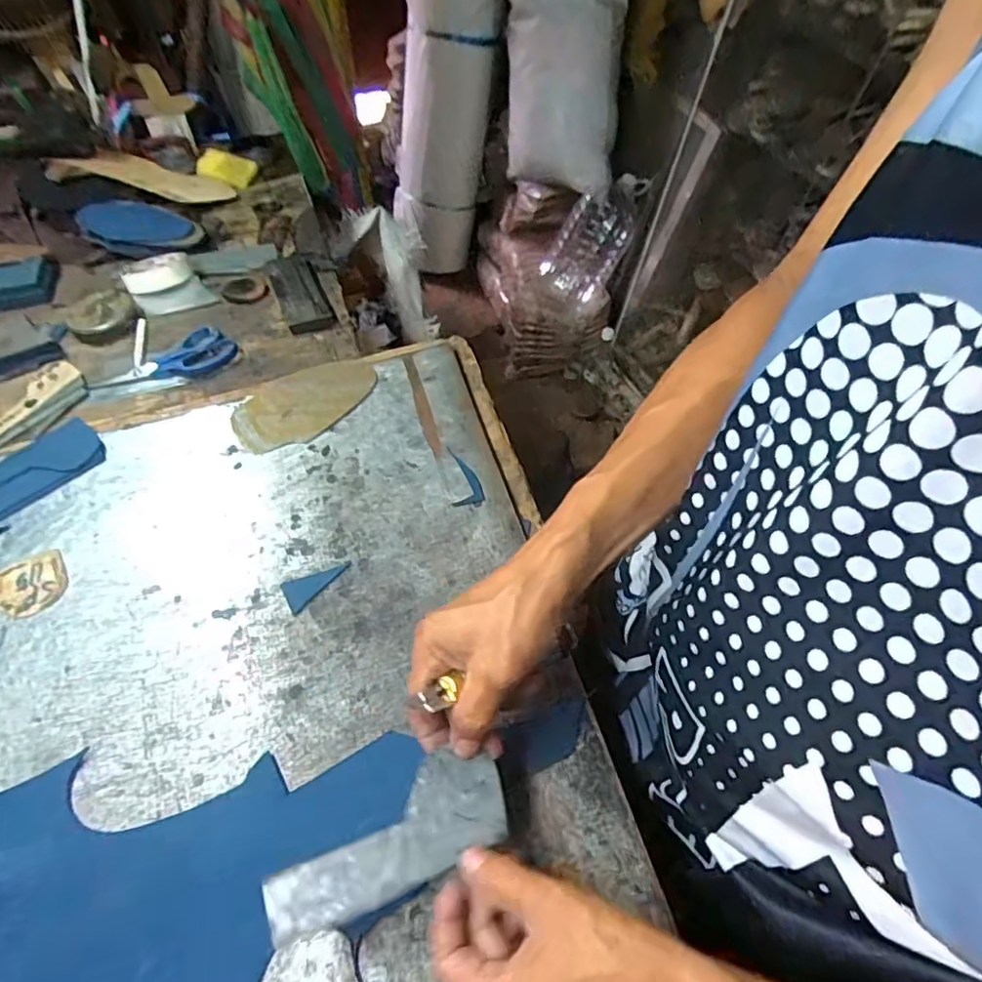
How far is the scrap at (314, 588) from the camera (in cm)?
49.0
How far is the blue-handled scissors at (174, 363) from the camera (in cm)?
67.9
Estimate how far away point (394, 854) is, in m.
0.329
